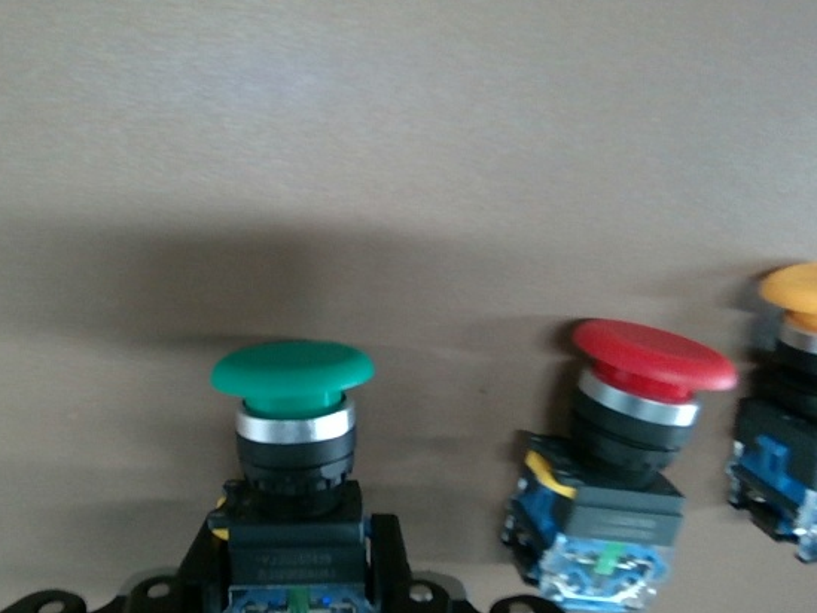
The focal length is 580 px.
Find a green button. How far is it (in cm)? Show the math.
Pixel: (286, 380)
Edge pixels: (212, 380), (368, 380)
Size in the image = 368 - 212 = 156 px
Real size: about 3.7 cm
Depth = focal length * real size / size in the image = 580 * 3.7 / 156 = 13.8 cm
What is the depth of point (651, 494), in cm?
15.0
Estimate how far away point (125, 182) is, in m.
0.142
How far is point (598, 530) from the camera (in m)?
0.151
